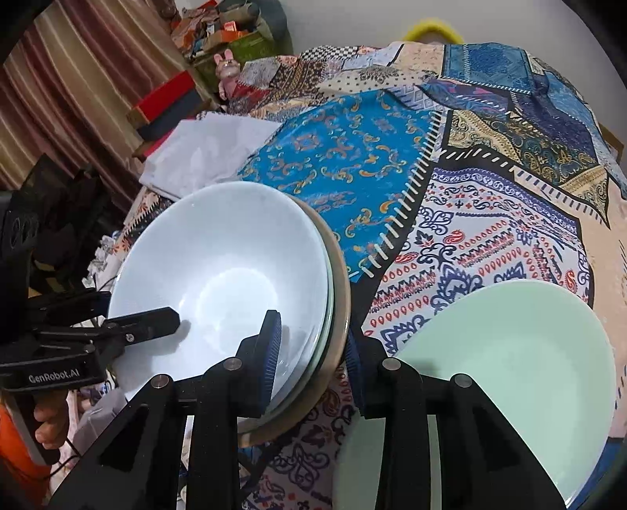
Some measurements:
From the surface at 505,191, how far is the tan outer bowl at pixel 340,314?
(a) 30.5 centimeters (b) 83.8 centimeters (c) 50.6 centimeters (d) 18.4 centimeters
(d) 18.4 centimeters
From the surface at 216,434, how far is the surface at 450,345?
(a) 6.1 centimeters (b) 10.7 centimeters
(b) 10.7 centimeters
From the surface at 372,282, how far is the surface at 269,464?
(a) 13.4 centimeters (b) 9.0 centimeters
(a) 13.4 centimeters
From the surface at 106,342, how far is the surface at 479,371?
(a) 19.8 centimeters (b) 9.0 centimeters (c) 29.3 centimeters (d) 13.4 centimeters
(a) 19.8 centimeters
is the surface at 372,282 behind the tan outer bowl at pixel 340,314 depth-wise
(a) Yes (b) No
(a) Yes
